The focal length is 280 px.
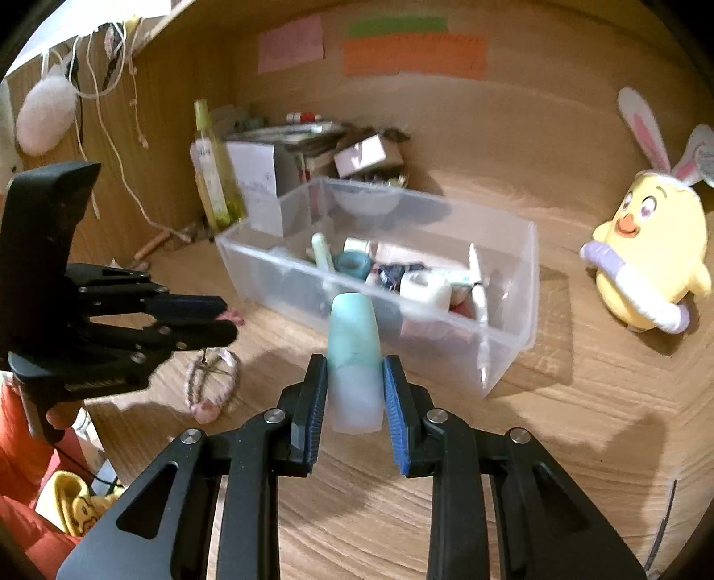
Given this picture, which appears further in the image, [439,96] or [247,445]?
[439,96]

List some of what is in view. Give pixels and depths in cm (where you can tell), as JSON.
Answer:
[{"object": "tall yellowish bottle", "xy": [214, 178], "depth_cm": 33.9}, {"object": "clear plastic bin", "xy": [513, 338]}, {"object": "teal-and-white tube", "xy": [355, 348], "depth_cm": 12.3}]

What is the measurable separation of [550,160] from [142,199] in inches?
24.62

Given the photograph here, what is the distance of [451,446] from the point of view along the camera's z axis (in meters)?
0.064

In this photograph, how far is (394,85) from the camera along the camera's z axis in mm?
300

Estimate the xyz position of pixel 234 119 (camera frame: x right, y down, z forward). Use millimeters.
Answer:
(-214, -322, 394)

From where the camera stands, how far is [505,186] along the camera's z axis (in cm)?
31.6

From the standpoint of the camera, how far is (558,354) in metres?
0.194

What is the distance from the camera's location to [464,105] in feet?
0.901

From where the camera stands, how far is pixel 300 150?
320 millimetres

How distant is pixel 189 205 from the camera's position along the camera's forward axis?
0.444 metres

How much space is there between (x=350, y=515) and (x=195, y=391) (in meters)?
0.160

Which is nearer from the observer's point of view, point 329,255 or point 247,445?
point 247,445

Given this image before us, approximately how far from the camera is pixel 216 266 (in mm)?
338

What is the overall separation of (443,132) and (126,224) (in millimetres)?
519

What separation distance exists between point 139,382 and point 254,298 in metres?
0.178

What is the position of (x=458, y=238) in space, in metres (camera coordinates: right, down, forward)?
(0.113, -0.061, 0.274)
